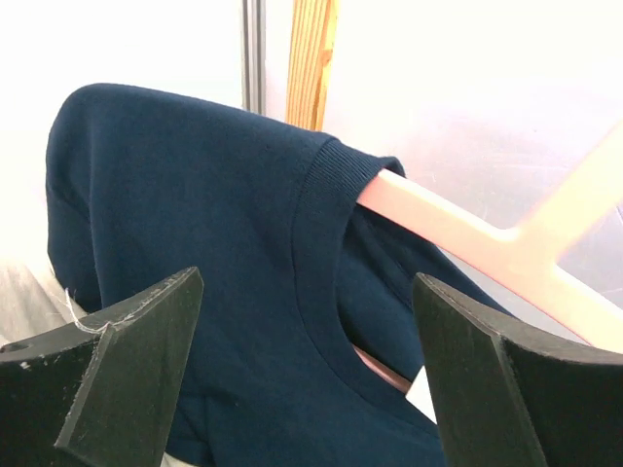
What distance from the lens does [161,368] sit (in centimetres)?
10.9

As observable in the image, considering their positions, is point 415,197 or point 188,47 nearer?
point 415,197

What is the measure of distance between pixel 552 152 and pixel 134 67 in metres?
0.538

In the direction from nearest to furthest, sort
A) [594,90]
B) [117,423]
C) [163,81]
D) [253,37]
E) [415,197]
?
[117,423]
[415,197]
[594,90]
[163,81]
[253,37]

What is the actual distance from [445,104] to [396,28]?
0.117 meters

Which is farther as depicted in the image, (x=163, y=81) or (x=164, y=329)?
(x=163, y=81)

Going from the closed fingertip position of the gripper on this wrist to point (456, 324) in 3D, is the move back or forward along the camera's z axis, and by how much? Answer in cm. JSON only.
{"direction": "back", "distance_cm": 4.5}

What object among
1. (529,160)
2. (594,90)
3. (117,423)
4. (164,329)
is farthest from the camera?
(529,160)

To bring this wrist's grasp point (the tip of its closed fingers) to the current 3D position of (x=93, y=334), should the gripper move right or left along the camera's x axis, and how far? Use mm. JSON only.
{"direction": "left", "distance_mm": 45}

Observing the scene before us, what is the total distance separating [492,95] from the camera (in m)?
0.464

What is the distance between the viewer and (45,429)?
0.064 metres

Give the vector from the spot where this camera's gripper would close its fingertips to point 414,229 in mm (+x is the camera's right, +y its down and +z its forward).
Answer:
(40, -19, -10)

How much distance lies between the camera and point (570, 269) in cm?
51.3

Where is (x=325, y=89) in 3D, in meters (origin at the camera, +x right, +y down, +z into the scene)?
(0.015, -0.152, 0.398)

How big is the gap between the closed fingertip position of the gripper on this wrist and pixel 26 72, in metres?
0.441

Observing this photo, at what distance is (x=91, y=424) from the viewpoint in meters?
0.075

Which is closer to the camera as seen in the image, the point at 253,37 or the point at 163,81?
the point at 163,81

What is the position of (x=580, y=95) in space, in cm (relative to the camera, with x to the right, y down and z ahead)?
(29.4, -15.3, 41.1)

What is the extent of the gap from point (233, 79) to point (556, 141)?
1.608 ft

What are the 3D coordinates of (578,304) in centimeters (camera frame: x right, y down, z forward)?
(9.0, 2.3, 12.8)

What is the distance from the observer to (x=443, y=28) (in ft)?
1.505

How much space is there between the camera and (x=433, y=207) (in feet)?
0.441

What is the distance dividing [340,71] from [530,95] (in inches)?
10.38

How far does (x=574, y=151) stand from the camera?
44.0 cm

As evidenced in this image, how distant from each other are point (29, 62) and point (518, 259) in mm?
500

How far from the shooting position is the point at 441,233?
136 millimetres

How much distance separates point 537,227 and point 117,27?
51.7 centimetres
